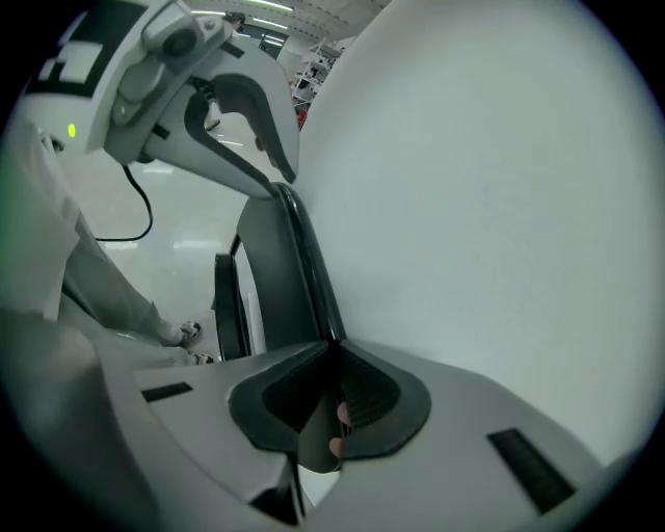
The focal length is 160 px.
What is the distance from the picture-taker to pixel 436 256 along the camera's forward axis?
65mm

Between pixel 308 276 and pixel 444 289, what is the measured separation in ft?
0.314

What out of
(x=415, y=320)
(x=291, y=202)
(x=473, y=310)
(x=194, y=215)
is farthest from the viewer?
(x=194, y=215)

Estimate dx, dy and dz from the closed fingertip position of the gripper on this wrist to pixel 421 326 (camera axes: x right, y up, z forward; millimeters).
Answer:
(49, 23, -38)

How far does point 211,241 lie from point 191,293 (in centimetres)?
40.5

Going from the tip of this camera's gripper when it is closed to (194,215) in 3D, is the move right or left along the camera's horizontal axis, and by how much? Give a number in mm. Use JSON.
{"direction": "left", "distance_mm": 986}

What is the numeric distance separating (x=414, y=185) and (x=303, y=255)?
9.5cm

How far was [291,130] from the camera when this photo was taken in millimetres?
86

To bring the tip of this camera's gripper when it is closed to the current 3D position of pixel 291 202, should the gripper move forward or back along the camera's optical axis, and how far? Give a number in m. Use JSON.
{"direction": "forward", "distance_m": 0.038}

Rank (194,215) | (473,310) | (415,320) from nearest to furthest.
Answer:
(473,310) < (415,320) < (194,215)

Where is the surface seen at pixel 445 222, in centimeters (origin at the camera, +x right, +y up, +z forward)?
(4.9, 1.9, 6.1)

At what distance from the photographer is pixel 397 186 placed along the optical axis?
0.080 meters

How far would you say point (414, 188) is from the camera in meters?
0.073

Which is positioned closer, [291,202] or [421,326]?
[421,326]

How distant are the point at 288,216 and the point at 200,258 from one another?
116.3cm

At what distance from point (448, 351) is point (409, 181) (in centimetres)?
9.2

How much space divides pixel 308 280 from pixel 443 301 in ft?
0.312

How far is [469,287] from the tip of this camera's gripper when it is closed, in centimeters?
9.3

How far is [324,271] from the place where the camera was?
0.128 meters

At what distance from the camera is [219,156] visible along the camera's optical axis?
7.2cm

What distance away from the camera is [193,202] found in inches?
33.07

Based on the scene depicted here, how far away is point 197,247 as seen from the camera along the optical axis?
2.958ft

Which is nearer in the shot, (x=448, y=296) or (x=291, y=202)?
(x=448, y=296)

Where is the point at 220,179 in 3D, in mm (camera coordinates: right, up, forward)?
(-74, 56, 81)

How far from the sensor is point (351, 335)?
115 millimetres

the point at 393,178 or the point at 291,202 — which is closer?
the point at 393,178

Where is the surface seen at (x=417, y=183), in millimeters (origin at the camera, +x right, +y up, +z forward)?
(43, 43, 71)
